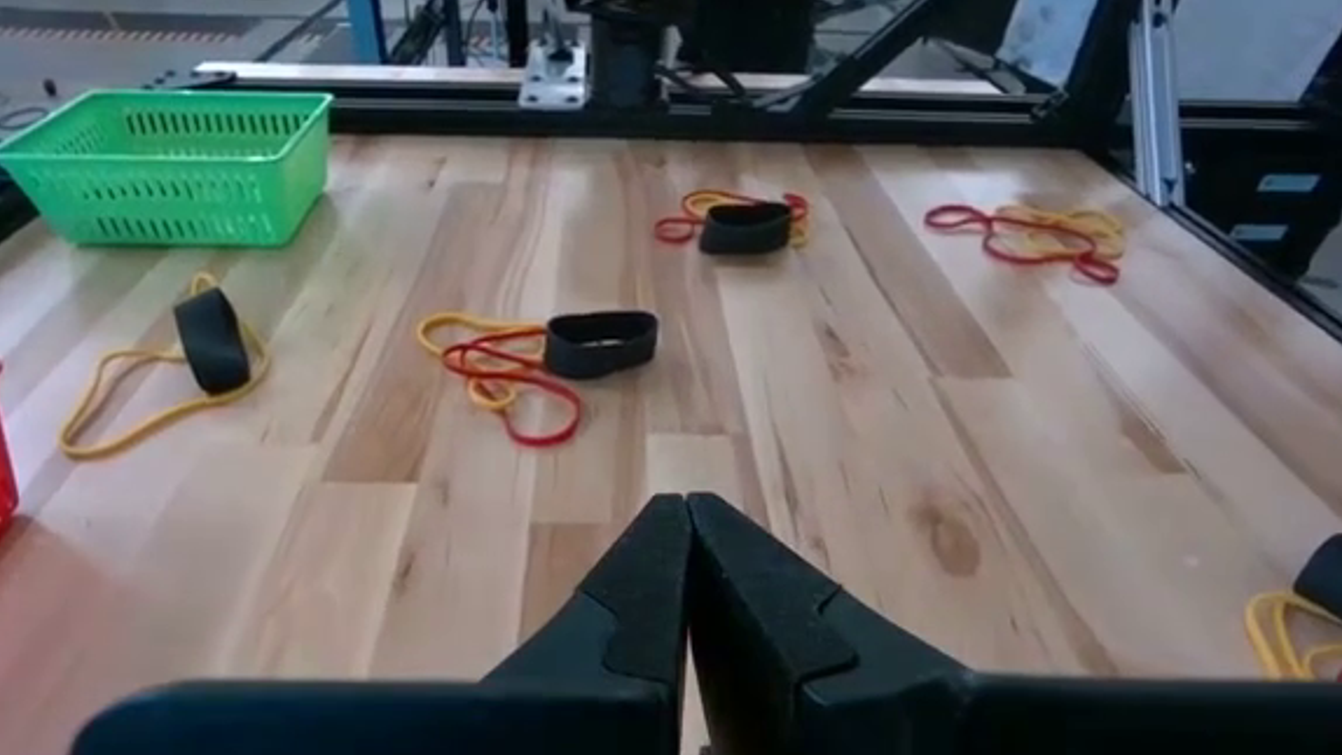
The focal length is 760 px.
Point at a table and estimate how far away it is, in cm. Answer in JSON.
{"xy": [852, 417], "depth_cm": 32.8}
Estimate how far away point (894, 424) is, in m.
0.324
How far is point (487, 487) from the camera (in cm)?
28.9
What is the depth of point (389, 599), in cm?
24.8
